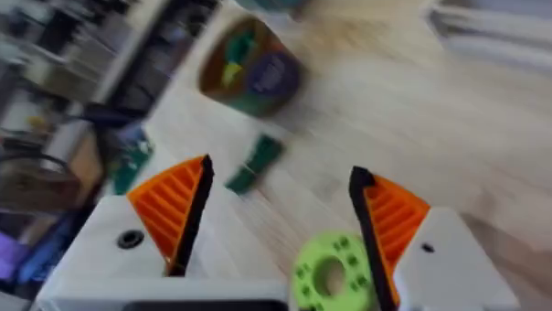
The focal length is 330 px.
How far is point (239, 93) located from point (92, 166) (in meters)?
1.287

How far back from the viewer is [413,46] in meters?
0.374

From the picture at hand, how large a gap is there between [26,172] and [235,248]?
1.302 m

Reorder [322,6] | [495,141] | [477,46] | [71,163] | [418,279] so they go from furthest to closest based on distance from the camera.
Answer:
[71,163] > [322,6] > [477,46] > [495,141] > [418,279]

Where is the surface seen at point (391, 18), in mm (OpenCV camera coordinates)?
(145, -172, 418)

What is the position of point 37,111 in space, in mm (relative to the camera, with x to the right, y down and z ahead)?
(-3836, -716, 5372)

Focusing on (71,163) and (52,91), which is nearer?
(71,163)

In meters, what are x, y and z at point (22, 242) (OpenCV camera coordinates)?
(-1.302, 0.449, 1.720)

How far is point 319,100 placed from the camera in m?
0.449

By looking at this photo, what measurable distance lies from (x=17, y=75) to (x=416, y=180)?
6383 mm

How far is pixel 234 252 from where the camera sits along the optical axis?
444mm

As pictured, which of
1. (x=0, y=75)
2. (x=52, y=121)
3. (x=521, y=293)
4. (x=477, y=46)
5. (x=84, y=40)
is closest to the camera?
(x=521, y=293)

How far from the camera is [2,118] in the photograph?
5095 mm

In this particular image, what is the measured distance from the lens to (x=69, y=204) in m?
1.406

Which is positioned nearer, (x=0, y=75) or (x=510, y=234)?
(x=510, y=234)

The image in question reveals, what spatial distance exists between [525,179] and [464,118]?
7.4 centimetres

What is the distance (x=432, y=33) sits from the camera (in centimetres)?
36.3

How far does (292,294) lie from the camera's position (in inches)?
13.96

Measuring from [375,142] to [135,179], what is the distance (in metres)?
0.629

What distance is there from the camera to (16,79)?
5148mm

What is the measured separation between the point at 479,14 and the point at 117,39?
242.2 cm

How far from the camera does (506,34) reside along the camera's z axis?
29.2 centimetres

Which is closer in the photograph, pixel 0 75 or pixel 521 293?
pixel 521 293
